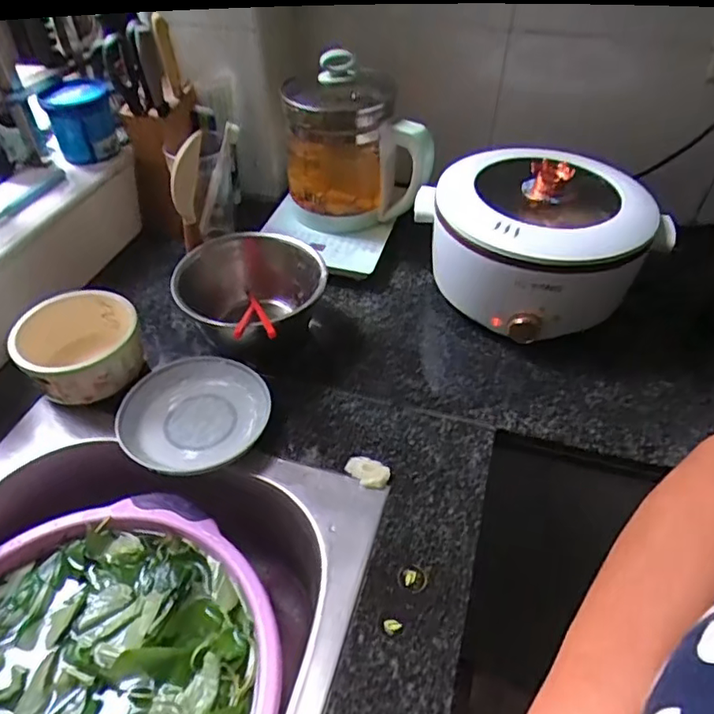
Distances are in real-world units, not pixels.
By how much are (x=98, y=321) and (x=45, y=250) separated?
0.175 metres

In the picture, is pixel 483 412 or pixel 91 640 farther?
pixel 483 412

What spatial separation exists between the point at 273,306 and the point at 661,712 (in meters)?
0.612

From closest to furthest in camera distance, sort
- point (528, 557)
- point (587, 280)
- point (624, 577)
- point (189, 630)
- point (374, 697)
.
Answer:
point (624, 577) → point (374, 697) → point (189, 630) → point (587, 280) → point (528, 557)

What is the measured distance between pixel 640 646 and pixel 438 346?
485 millimetres

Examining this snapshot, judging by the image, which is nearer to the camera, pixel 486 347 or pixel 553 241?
pixel 553 241

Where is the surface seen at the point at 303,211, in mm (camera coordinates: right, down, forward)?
(-75, -206, 814)

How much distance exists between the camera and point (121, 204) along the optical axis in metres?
0.863

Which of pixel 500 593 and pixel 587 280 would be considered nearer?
pixel 587 280

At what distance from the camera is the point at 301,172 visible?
0.799 metres

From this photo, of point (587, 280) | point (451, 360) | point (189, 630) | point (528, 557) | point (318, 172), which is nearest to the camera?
point (189, 630)

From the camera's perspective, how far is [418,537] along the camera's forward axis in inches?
20.94

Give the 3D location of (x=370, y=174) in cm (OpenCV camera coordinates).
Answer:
(1.9, -25.4, 80.0)

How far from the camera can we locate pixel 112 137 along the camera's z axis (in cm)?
81.7

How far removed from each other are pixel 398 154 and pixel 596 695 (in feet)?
2.113

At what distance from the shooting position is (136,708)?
473 millimetres

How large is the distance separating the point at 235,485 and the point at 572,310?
0.427 meters

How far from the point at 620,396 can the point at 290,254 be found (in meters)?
0.426

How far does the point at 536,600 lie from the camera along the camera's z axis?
123.2cm

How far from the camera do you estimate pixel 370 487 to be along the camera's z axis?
56.1 centimetres

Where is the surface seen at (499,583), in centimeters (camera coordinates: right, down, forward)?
(30.5, 48.5, 123.2)

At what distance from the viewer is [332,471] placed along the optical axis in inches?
22.74

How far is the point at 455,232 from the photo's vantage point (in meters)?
0.639
